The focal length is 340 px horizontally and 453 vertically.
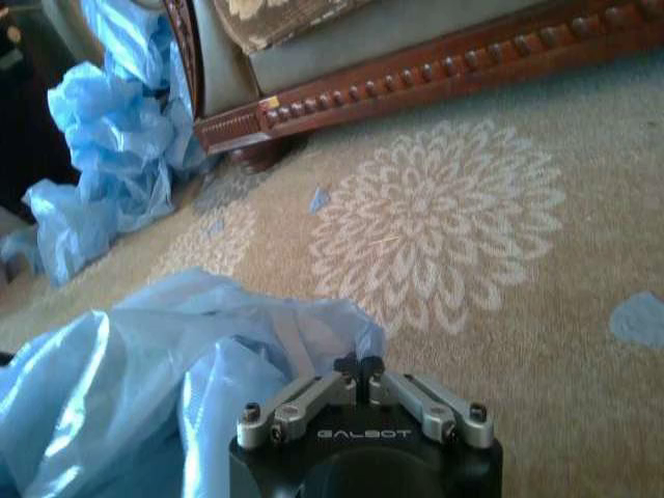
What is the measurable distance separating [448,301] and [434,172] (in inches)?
10.04

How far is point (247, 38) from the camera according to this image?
2.220ft

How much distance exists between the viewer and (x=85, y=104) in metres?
1.02

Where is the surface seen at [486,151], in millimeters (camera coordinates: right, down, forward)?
(286, -147, 639)

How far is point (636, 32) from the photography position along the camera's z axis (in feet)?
1.63

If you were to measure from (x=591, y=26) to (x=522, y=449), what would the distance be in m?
0.49

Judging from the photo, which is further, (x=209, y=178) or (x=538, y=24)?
(x=209, y=178)

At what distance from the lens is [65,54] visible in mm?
1856

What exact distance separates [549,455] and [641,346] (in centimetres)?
13.7

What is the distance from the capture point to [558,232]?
472 mm

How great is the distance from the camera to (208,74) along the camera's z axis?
0.85 metres

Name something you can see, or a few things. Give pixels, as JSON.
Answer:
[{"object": "bag", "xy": [156, 363]}]

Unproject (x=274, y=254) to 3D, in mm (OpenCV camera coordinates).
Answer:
(-130, 0, 723)

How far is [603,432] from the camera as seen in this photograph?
32.4 centimetres

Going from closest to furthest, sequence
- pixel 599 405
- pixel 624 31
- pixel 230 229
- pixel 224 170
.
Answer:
1. pixel 599 405
2. pixel 624 31
3. pixel 230 229
4. pixel 224 170

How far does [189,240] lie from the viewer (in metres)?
0.93

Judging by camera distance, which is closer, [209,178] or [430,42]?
[430,42]

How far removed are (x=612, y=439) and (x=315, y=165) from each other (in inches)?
28.28
